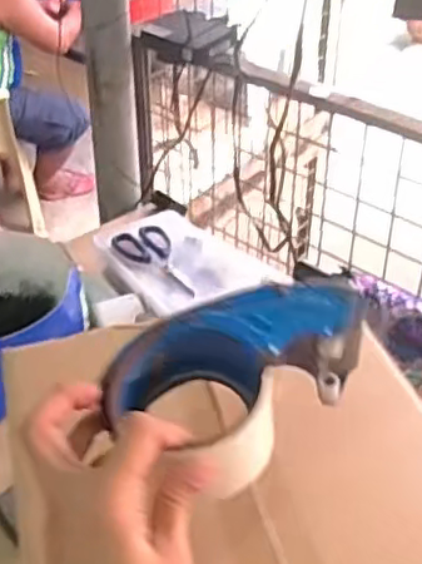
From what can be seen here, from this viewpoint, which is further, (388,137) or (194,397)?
(388,137)

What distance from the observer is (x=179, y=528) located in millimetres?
361

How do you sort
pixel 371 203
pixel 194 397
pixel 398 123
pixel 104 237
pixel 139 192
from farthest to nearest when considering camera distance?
pixel 139 192
pixel 104 237
pixel 371 203
pixel 398 123
pixel 194 397

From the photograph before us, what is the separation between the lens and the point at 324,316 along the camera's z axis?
0.42 meters

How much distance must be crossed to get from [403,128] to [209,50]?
1.091ft

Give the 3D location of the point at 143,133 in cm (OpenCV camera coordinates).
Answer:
(-12.3, -27.1, 139.2)

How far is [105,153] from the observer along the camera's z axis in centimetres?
139.5

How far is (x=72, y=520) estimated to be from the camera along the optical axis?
33.9 centimetres

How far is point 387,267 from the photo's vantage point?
3.664ft

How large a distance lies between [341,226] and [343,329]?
741 mm

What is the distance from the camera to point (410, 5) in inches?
37.05

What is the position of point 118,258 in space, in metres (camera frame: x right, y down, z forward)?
(-0.141, -0.036, 1.166)

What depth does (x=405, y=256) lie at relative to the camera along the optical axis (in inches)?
42.81

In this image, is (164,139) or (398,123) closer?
(398,123)

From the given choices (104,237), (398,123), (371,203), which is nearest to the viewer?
(398,123)

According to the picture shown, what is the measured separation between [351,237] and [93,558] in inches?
34.21

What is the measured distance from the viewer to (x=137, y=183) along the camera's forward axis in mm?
1420

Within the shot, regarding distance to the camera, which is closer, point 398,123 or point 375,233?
point 398,123

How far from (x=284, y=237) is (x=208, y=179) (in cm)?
42.7

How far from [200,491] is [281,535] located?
87mm

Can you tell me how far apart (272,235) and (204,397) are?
0.70m

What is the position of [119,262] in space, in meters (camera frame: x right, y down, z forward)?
(-0.139, -0.030, 1.162)

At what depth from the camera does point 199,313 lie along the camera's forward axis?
0.43 m
